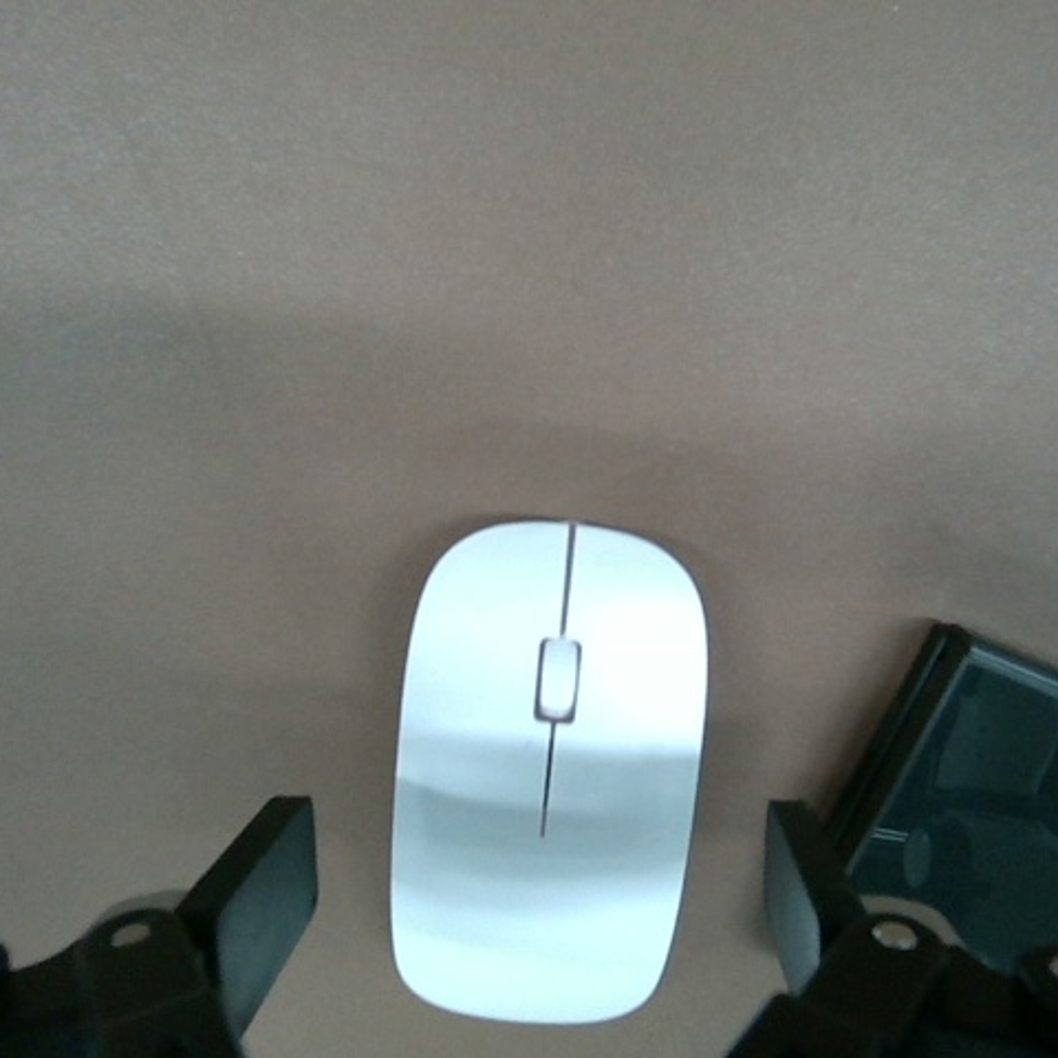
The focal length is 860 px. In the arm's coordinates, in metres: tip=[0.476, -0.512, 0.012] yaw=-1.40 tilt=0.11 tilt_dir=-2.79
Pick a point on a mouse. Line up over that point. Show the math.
Mouse: at (549, 763)
Where the gripper would land: (539, 861)
Error right in the picture ≈ 0.003 m
Error up in the picture ≈ 0.024 m
Picture right, in the arm's axes = (cos(yaw), sin(yaw)) = (cos(-1.40), sin(-1.40)) = (0.170, -0.985)
Picture up, in the arm's axes = (-sin(yaw), cos(yaw)) = (0.985, 0.170)
Move = error right * picture right + error up * picture up = 0.003 * (0.170, -0.985) + 0.024 * (0.985, 0.170) = (0.024, 0.001) m
New position = tip + move = (0.476, -0.512) + (0.024, 0.001) = (0.500, -0.511) m
Length of the move = sqrt(0.024^2 + 0.001^2) = 0.024 m
Already lined up (within 0.02 m)? 0.024 >= 0.02, so no
